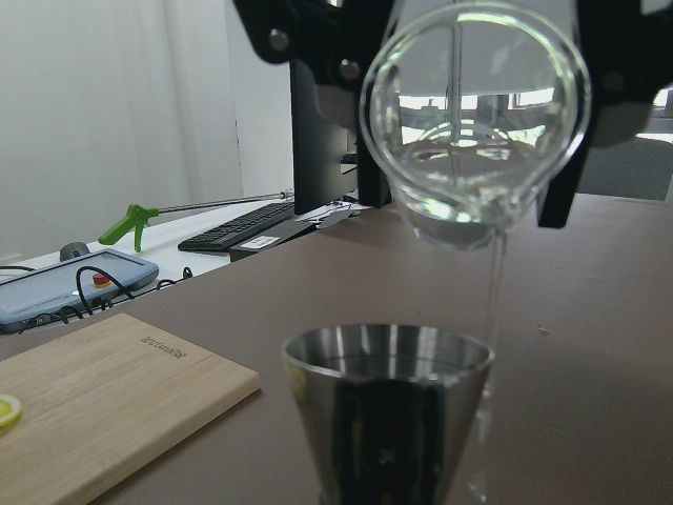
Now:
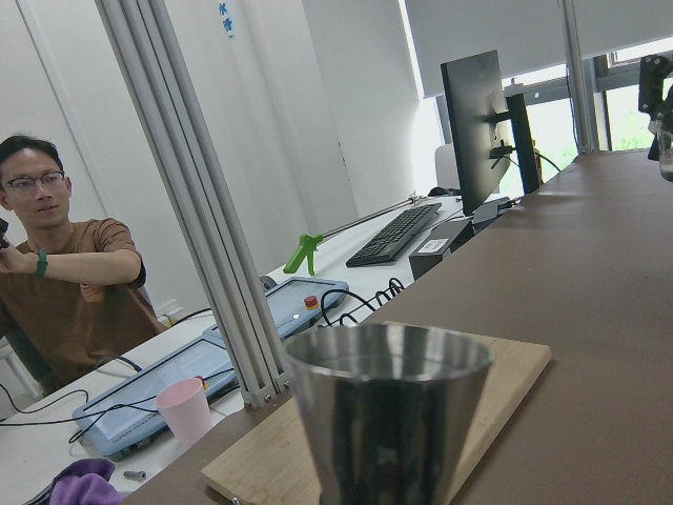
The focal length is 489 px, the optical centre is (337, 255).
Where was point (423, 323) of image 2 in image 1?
[167, 323]
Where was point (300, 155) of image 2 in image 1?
[194, 126]
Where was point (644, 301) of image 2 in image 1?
hidden
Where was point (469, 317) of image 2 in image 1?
[219, 324]
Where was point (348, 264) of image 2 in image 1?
[180, 247]
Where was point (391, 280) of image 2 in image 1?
[186, 270]
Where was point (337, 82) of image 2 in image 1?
[245, 58]
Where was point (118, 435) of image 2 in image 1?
out of view
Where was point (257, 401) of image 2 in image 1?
out of view
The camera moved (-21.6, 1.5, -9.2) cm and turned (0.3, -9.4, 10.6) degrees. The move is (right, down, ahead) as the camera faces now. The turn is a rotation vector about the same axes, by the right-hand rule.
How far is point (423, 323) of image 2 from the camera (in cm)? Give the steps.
Match in image 1: (167, 323)
Lens distortion: small
With the camera's turn undone = (167, 323) rotated by (-0.3, 9.4, -10.6) degrees = (267, 345)
Disparity in x = 267 - 423 = -156 px
Pixels from centre = 267 - 337 = -70 px
Depth = (focal length · move right - pixels from centre · move ahead) / disparity = (489 · (-21.6) - (-70) · (-9.2)) / (-156) = (-10562.4 - 644) / (-156) = -11206.4 / (-156) = 71.8 cm
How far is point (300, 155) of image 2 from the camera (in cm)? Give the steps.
Match in image 1: (194, 126)
Lens distortion: small
With the camera's turn undone = (194, 126) rotated by (-0.3, 9.4, -10.6) degrees = (258, 154)
Disparity in x = 258 - 300 = -42 px
Pixels from centre = 258 - 337 = -79 px
Depth = (focal length · move right - pixels from centre · move ahead) / disparity = (489 · (-21.6) - (-79) · (-9.2)) / (-42) = (-10562.4 - 726.8) / (-42) = -11289.2 / (-42) = 268.8 cm
